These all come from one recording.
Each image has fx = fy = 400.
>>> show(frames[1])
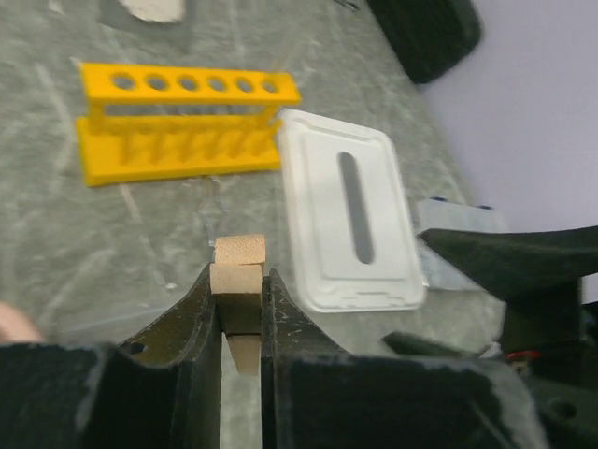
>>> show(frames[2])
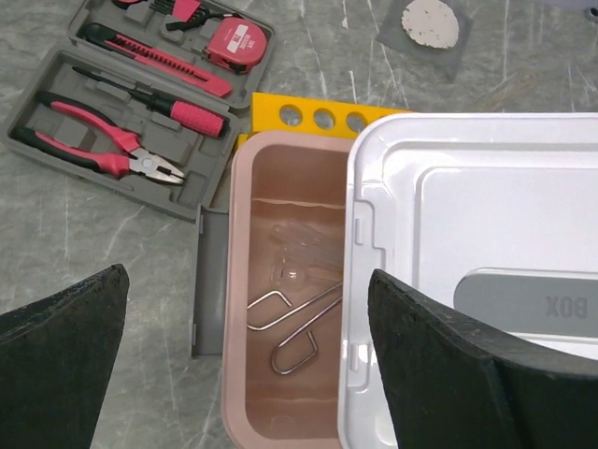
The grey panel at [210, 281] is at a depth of 265 mm.
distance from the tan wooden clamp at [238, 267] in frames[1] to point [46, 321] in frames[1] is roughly 307 mm
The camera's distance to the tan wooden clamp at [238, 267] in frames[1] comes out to 126 mm.
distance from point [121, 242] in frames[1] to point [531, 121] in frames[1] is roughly 691 mm
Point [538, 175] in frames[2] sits 234 mm from the camera.
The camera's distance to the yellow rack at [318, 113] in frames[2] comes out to 376 mm.
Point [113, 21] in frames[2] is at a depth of 415 mm.
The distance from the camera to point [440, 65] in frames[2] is 558 mm.
